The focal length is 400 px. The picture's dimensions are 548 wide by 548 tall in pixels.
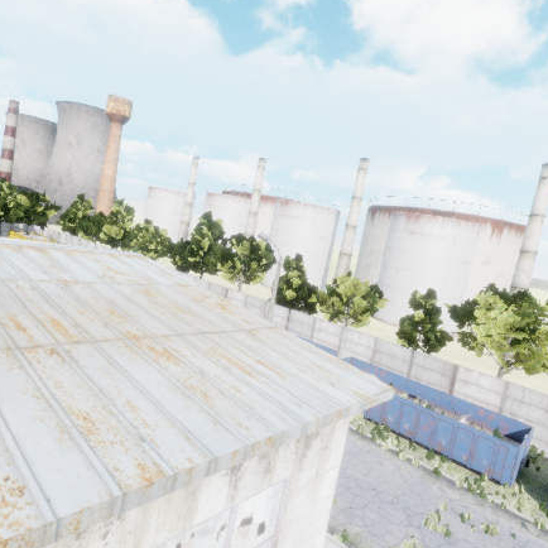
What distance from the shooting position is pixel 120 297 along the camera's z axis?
25.6 feet

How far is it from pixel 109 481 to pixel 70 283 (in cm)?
548

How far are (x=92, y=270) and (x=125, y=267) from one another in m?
1.24

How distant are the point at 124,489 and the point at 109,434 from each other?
0.71m

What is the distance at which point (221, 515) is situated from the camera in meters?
8.56

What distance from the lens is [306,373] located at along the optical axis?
670 cm

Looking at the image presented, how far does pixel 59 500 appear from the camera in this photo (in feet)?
9.58

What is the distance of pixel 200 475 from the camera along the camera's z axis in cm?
381

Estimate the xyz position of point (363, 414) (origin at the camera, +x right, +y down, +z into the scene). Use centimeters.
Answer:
(547, 881, 2583)

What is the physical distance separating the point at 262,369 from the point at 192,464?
267 centimetres

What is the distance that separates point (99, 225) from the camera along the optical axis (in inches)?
2890

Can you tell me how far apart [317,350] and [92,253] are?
6.76 metres

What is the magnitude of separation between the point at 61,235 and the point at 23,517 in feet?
263

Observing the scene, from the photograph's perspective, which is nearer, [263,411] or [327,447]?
[263,411]

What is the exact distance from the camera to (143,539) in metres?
3.98

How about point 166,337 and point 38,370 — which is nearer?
point 38,370

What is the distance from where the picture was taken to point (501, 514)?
18.8 m

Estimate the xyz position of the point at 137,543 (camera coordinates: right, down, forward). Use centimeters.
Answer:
(-135, 264, 392)

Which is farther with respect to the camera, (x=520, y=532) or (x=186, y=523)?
(x=520, y=532)

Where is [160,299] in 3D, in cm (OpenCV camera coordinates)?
(-240, 55, 837)

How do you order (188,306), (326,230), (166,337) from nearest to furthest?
(166,337) → (188,306) → (326,230)

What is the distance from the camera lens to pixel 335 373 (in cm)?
708

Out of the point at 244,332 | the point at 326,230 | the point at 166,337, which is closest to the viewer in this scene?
the point at 166,337
